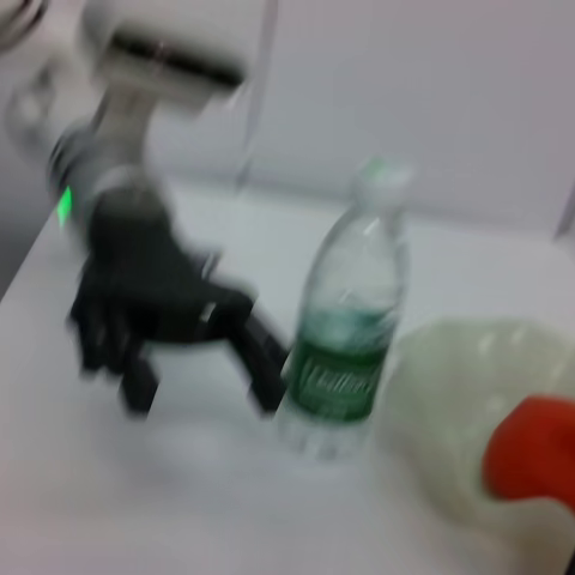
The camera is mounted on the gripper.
**How far is the bottle from where the picture was taken in centimetres?**
41.5 cm

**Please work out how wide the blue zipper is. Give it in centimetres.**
not in frame

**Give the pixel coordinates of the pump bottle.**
no pump bottle in view

